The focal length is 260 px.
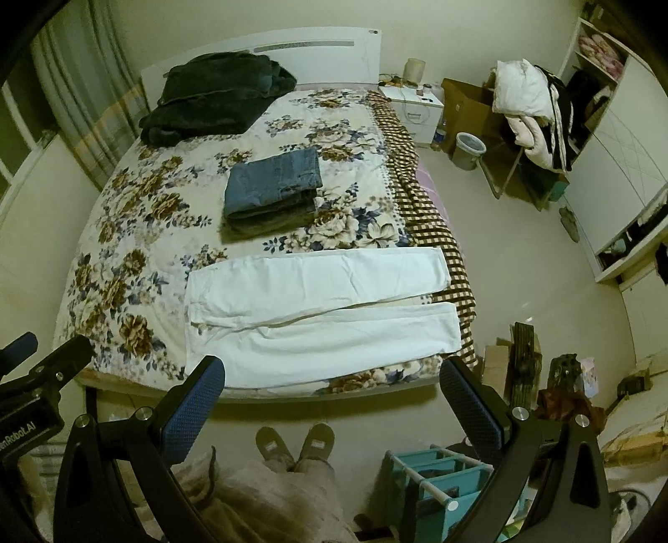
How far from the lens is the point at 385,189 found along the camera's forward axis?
0.98m

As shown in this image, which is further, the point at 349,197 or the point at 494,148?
the point at 494,148

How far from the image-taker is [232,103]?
1.11m

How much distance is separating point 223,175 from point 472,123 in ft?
6.08

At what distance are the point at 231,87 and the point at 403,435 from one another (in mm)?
2091

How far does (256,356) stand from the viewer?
0.70 meters

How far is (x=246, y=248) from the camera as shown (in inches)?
32.88

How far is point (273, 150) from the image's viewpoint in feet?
3.49

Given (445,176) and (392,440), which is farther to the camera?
(445,176)

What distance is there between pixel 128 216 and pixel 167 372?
0.76m

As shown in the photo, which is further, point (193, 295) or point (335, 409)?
point (335, 409)

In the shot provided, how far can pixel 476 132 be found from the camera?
1.64m

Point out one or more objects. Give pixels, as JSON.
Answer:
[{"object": "teal rack", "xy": [439, 484]}]

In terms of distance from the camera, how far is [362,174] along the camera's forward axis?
1.01 m

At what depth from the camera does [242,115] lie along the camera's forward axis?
44.11 inches

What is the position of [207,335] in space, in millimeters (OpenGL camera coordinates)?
(-382, -164, -698)

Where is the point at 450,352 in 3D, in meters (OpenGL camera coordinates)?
(0.360, -0.226, -0.733)

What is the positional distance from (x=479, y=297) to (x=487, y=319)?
5.49 inches
